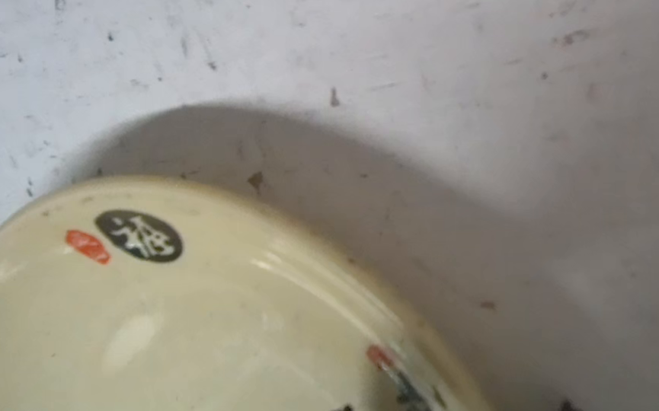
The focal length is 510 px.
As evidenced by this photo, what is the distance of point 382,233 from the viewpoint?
101mm

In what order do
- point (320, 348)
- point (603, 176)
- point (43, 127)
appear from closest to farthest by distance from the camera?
point (603, 176), point (320, 348), point (43, 127)

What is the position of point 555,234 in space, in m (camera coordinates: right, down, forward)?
(0.040, 0.005, 0.084)

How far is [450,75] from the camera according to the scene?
0.09 metres

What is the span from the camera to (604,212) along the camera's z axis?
79 mm

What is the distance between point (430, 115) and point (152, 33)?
62 mm

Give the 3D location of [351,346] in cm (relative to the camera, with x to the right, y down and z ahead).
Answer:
(0.5, 2.4, 9.8)

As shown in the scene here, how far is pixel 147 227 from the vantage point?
0.362 feet

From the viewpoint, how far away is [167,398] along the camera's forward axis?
0.429 feet

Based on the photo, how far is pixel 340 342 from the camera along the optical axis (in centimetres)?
9.9

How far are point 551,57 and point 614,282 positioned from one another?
0.04 metres

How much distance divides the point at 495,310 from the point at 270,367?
4.7 centimetres

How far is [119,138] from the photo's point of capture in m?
0.13

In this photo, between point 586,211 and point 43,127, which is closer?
point 586,211

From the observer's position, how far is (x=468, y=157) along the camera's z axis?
0.290 ft

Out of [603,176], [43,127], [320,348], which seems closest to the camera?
[603,176]

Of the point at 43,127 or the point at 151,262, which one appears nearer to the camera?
the point at 151,262

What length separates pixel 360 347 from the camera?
97mm

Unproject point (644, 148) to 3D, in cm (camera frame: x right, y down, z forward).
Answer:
(5.1, -0.8, 7.3)

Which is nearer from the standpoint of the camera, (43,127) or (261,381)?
(261,381)

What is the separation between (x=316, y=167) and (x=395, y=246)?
2.1cm

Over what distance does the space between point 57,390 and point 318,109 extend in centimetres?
9.3

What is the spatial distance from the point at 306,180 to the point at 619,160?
59 mm
